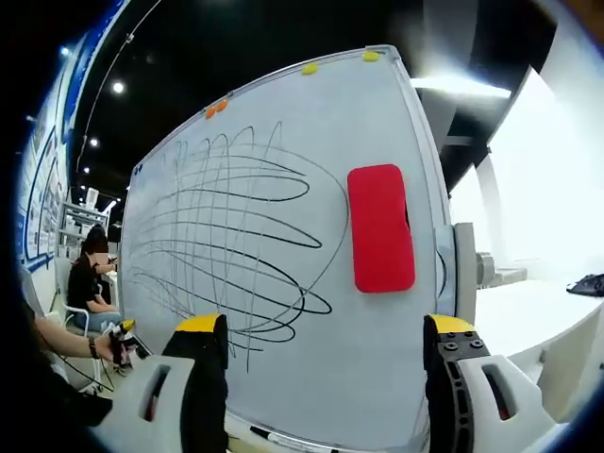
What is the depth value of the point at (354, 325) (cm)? about 17.4 centimeters
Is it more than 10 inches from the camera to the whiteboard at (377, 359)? no
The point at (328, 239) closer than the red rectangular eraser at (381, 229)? no
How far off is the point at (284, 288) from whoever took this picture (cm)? about 20.2 centimeters
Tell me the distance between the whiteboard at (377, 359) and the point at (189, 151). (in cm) about 46.8 centimeters
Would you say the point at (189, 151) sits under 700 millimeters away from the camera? yes
